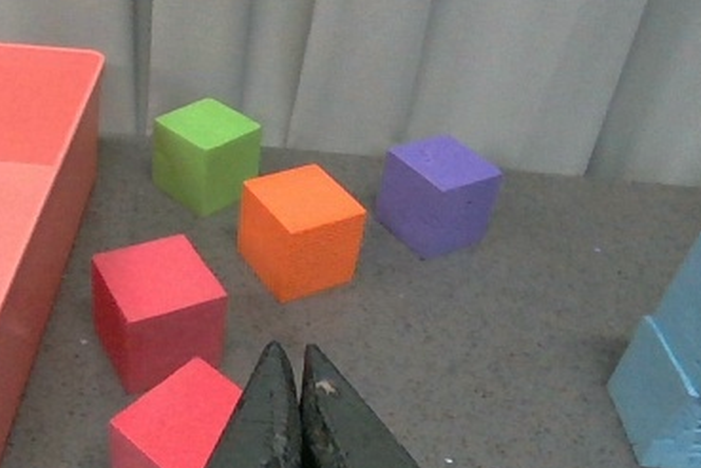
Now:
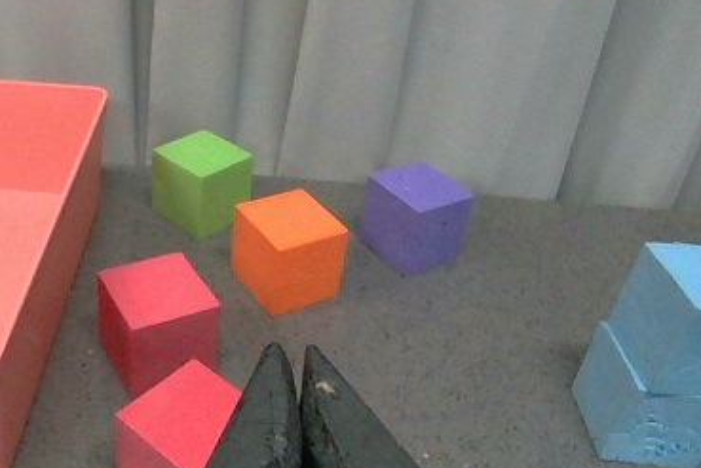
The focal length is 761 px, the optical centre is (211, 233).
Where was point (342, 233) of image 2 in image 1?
[359, 213]
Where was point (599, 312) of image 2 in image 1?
[635, 301]
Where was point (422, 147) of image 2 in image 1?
[443, 118]
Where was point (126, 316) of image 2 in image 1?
[122, 307]
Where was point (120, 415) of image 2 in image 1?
[114, 422]
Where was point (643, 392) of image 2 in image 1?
[693, 398]
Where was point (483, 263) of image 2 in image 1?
[508, 245]
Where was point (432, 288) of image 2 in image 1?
[454, 272]
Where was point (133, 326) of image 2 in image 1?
[130, 318]
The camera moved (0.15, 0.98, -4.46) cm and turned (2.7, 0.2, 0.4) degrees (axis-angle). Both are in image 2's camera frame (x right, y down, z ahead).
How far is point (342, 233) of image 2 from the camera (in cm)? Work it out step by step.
Same point in image 1: (359, 213)
Lens distortion: small
With the camera's turn undone = (359, 213) rotated by (-2.7, -0.2, -0.4) degrees = (356, 248)
Shift in y = 248 - 233 = 15 px
Pixels from centre = 248 - 233 = 15 px
Depth = (focal length × move down - pixels from centre × move ahead) / shift = (761 × 0.98 - 15 × (-4.46)) / 15 = (745.78 - (-66.9)) / 15 = 812.68 / 15 = 54.2 cm
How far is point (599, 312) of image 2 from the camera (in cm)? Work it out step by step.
Same point in image 1: (635, 301)
Lens distortion: small
With the camera's turn undone = (635, 301) rotated by (-2.7, -0.2, -0.4) degrees = (634, 334)
Shift in x = 634 - 599 = 35 px
Pixels from centre = 634 - 211 = 423 px
Depth = (focal length × move right - pixels from centre × move ahead) / shift = (761 × 0.15 - 423 × (-4.46)) / 35 = (114.15 - (-1886.58)) / 35 = 2000.73 / 35 = 57.2 cm
